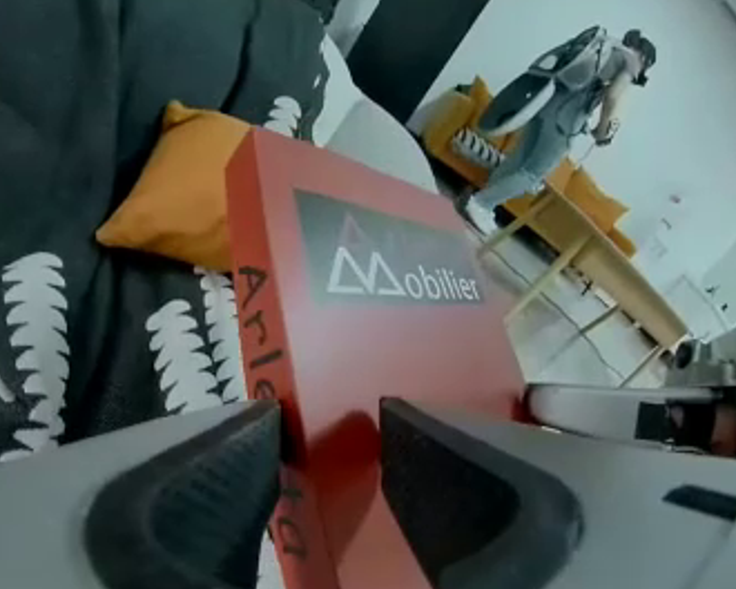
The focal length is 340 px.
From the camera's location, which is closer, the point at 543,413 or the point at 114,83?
the point at 543,413

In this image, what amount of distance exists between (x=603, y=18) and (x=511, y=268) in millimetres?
2000

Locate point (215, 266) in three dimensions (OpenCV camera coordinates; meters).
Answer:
(-0.142, -0.023, 0.293)

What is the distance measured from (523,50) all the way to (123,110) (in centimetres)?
265.2

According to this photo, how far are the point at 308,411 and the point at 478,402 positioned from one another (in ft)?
0.266

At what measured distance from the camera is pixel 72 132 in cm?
19.1

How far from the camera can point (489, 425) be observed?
0.085 m

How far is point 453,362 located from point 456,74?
2572 millimetres

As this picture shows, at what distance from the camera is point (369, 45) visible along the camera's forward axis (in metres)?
1.226

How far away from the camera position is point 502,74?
2.044m

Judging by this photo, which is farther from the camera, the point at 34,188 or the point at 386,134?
the point at 386,134

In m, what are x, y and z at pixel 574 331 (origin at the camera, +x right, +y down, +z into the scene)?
(1.225, 0.246, 1.894)

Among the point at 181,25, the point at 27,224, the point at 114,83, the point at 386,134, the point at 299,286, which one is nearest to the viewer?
the point at 299,286

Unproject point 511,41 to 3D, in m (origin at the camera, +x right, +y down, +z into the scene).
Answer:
(1.077, -1.731, 1.892)

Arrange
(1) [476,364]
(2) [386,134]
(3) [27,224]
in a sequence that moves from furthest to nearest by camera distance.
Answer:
(2) [386,134], (3) [27,224], (1) [476,364]

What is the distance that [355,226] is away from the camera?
0.126m

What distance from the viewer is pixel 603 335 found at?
213.8 centimetres

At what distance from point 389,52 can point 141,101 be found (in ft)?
4.413

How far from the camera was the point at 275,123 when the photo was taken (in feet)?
1.318

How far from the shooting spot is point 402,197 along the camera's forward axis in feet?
0.482

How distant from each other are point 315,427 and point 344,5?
1873mm

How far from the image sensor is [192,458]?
64mm

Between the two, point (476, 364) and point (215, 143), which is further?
point (215, 143)
